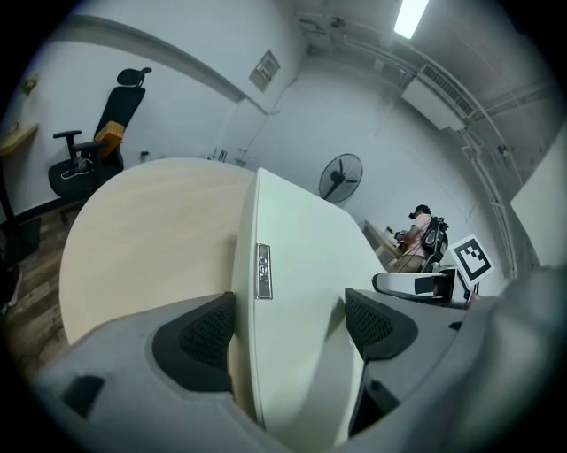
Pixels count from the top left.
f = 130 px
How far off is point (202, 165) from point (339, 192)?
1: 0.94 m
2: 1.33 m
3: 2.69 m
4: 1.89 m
4
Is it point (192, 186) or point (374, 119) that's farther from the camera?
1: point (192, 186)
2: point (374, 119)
2
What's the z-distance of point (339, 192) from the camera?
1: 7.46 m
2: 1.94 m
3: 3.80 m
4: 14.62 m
2
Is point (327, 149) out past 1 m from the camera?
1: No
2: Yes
2
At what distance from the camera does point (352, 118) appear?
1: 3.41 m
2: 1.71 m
2
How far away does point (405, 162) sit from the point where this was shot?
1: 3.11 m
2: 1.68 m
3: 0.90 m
2
